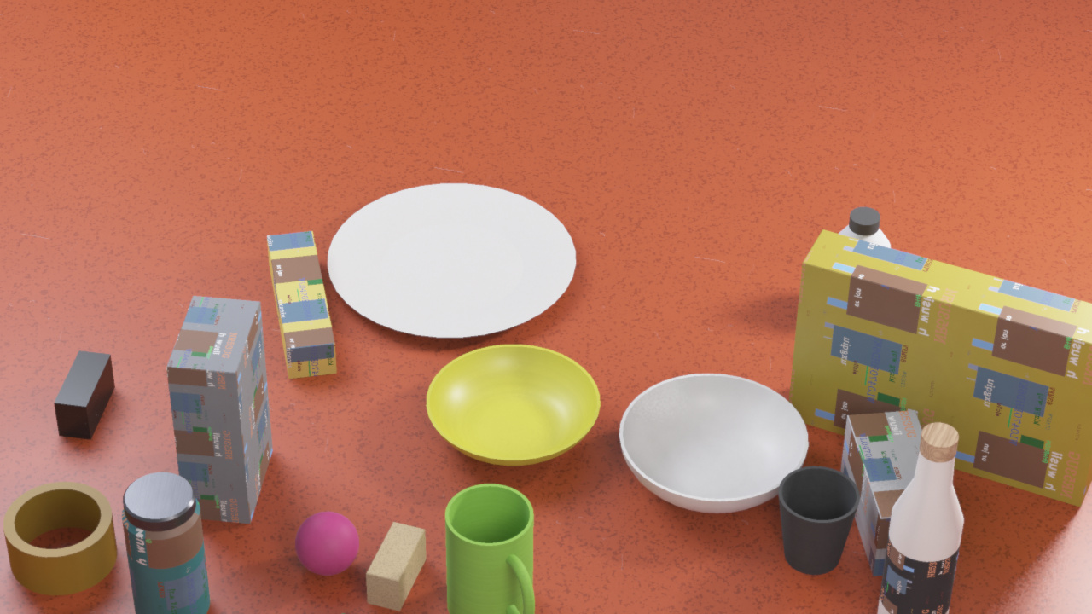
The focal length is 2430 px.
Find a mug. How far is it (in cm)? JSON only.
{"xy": [490, 552], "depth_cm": 204.9}
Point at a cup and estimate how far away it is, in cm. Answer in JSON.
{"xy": [816, 517], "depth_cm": 219.7}
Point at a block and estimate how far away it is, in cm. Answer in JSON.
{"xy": [84, 395], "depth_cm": 228.7}
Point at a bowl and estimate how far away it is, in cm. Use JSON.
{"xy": [513, 404], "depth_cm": 234.0}
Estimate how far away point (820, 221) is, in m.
2.576
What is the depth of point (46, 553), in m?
2.118
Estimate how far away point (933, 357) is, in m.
2.213
